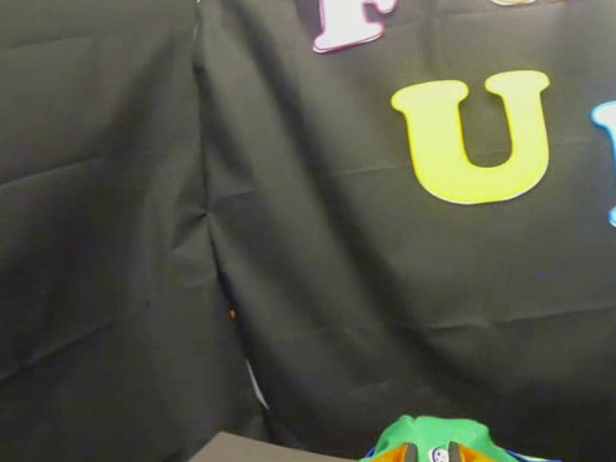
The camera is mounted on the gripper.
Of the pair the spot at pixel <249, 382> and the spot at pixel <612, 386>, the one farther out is the spot at pixel <249, 382>.
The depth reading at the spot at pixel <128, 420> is 72.4 cm.
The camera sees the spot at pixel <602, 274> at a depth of 65.3 cm.
